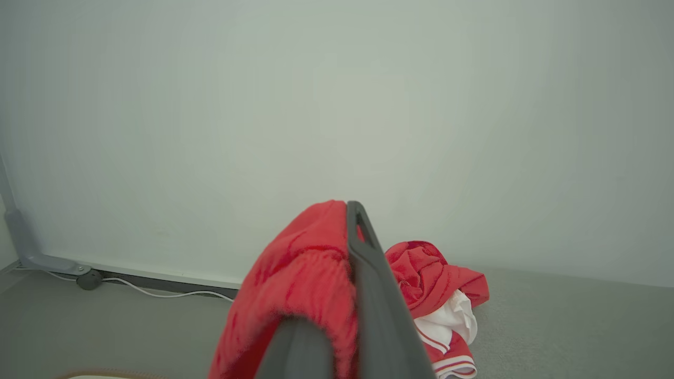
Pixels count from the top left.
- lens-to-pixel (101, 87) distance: 0.54 m.
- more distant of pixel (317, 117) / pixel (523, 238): Pixel (523, 238).
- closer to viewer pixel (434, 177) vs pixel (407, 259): Pixel (407, 259).
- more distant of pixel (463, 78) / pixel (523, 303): Pixel (463, 78).
